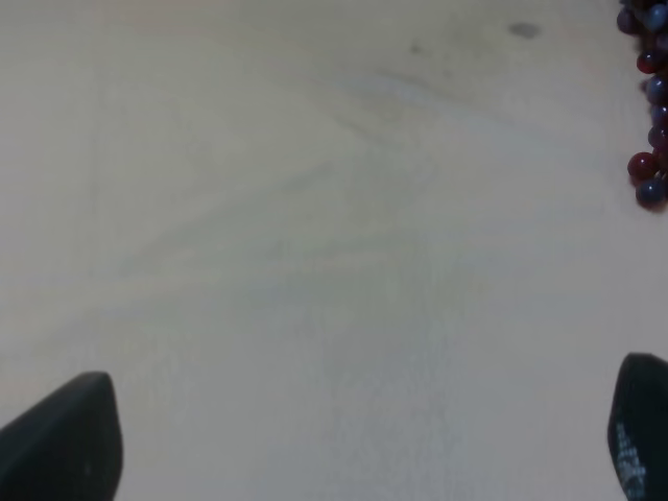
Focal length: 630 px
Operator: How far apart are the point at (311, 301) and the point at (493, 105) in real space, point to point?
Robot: About 21.2 centimetres, straight-line.
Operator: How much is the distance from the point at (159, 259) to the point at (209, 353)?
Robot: Roughly 7.5 centimetres in a straight line.
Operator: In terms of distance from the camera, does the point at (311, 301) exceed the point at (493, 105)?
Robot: no
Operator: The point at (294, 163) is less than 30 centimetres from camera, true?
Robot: no
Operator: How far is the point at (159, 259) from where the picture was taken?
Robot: Its depth is about 40.7 centimetres.
